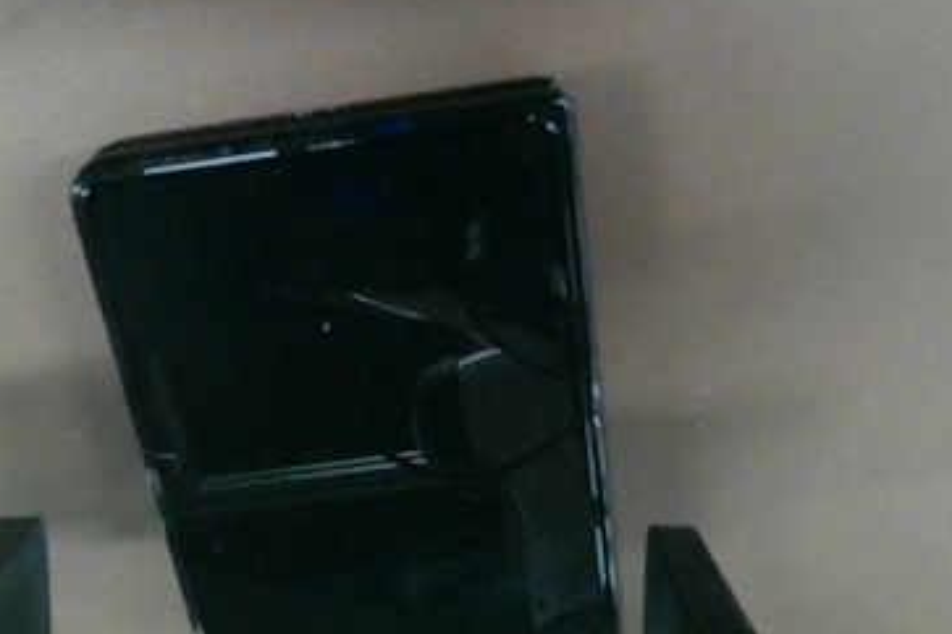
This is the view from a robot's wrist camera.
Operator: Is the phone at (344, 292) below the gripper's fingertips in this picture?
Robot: no
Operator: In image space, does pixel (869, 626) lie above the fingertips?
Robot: no
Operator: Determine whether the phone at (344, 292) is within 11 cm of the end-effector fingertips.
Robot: yes
